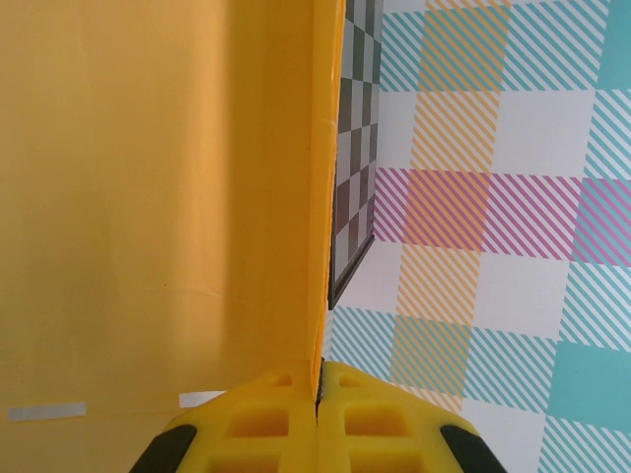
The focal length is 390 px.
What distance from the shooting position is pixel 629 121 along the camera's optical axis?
1.241 ft

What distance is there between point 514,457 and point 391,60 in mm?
482

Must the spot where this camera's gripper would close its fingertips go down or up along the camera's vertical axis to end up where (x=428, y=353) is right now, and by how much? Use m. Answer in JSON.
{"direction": "down", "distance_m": 0.104}

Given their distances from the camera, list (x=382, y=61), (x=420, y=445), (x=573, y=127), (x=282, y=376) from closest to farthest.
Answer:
(x=420, y=445)
(x=282, y=376)
(x=573, y=127)
(x=382, y=61)

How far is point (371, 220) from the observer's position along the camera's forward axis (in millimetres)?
451

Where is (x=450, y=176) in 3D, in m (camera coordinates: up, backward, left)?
(0.069, -0.437, -0.157)

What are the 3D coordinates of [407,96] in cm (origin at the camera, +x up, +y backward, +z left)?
(16.3, -44.2, -11.1)

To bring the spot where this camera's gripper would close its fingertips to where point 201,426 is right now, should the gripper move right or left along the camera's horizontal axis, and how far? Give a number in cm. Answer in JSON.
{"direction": "left", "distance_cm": 1.9}

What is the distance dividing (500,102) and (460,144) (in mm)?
57

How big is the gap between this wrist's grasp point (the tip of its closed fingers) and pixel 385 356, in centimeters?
41.5

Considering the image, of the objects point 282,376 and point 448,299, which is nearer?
point 282,376

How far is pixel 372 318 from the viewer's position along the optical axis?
0.48m

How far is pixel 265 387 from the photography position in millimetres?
76

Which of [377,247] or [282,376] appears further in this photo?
[377,247]

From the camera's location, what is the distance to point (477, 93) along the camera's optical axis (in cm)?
41.9

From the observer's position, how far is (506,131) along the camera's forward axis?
0.41m

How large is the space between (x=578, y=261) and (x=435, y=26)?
298mm

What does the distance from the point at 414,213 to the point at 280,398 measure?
0.41 meters

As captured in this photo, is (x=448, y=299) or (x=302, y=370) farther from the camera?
(x=448, y=299)

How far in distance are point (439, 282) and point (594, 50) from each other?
28.1 cm

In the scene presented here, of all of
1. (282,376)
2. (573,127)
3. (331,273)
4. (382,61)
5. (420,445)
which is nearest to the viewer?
(420,445)

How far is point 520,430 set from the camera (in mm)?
441

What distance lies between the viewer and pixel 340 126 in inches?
11.41

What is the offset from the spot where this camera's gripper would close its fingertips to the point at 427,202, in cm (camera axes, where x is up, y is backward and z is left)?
(7.6, -35.5, -13.3)

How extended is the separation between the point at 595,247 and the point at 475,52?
0.24m

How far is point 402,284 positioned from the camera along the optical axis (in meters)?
0.47

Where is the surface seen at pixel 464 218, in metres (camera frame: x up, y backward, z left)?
(0.022, -0.437, -0.174)
